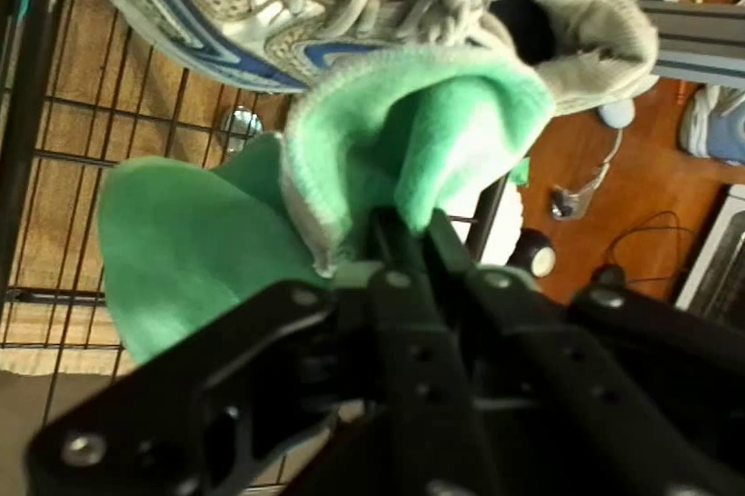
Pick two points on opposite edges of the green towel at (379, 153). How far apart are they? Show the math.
Actual span ≈ 12.6 cm
Opposite edges: (105, 279), (540, 80)
Span in the image = sqrt((540 - 105)^2 + (279 - 80)^2) = 478 px
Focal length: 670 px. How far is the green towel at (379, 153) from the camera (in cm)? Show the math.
Distance = focal length * actual span / span in the image = 670 * 12.6 / 478 = 17.7 cm
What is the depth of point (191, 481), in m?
0.086
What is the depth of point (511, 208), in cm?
79.7
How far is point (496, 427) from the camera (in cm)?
9.1
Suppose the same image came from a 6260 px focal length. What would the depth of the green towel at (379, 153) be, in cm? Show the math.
Distance = focal length * actual span / span in the image = 6260 * 12.6 / 478 = 165.0 cm
